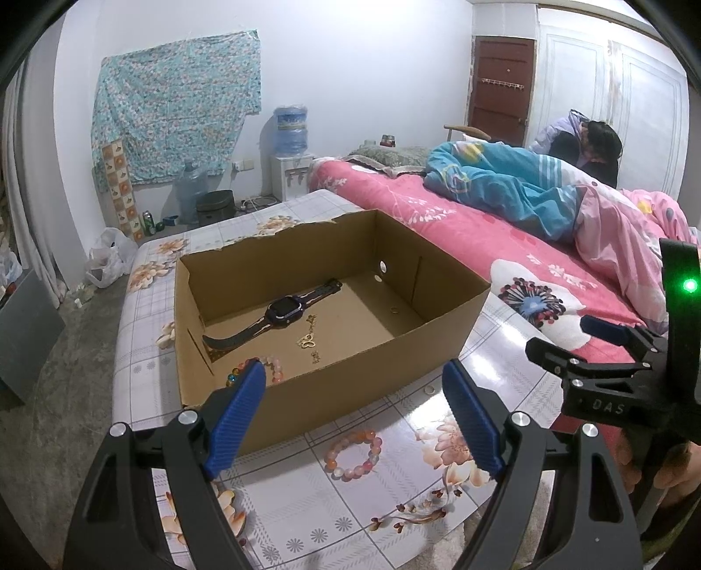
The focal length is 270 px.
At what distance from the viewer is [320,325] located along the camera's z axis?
0.357m

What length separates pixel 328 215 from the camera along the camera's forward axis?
616mm

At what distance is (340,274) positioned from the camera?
0.432 meters

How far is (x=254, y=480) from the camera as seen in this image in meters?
0.200

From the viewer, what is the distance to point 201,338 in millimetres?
287

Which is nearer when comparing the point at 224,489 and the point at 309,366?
the point at 224,489

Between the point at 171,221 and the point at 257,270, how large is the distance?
5.999ft

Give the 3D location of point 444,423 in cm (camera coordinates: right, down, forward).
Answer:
(10.0, 13.5, 25.5)

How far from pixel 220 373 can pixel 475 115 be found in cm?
335.1

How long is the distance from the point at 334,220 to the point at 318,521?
0.365 metres

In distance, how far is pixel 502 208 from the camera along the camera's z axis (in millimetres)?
621

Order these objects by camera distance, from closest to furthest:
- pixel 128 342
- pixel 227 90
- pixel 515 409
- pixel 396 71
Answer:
pixel 515 409
pixel 128 342
pixel 227 90
pixel 396 71

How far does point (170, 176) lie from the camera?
1.508 meters

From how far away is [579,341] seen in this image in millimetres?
302

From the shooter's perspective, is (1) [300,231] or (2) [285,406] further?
(1) [300,231]

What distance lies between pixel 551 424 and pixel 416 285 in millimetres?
265

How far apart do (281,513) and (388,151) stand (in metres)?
1.008

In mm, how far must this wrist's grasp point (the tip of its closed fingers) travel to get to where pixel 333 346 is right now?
204

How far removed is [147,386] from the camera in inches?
10.10

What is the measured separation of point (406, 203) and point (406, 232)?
1.035ft

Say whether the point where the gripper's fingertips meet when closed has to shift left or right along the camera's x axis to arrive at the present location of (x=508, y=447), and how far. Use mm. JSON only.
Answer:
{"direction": "right", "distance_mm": 46}

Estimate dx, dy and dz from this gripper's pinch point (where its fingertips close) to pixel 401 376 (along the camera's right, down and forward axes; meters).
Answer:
(0.050, 0.046, 0.132)

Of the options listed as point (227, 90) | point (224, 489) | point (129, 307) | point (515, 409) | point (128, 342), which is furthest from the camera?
point (227, 90)

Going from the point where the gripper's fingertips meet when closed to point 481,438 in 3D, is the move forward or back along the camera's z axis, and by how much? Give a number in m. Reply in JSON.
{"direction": "back", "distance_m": 0.061}

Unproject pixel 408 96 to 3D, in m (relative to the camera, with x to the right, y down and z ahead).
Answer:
(0.548, -1.916, 2.022)

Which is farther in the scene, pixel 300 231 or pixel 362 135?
pixel 362 135

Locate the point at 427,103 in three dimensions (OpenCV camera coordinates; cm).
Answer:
(77.3, -196.3, 215.0)
